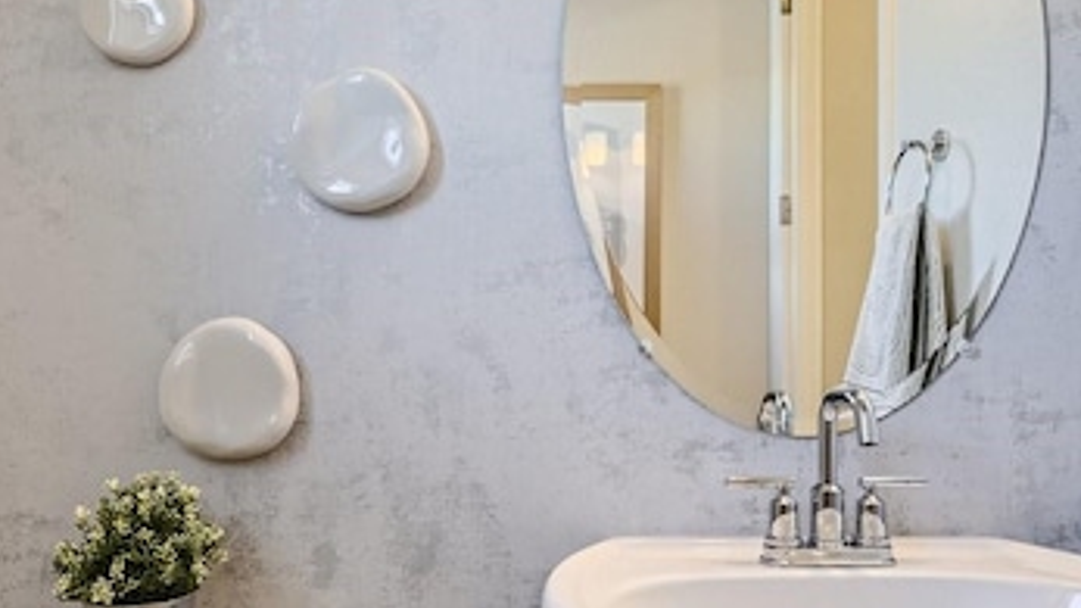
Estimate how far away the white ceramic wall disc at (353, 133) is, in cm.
103.1
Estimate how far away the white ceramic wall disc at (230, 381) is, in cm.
102.9
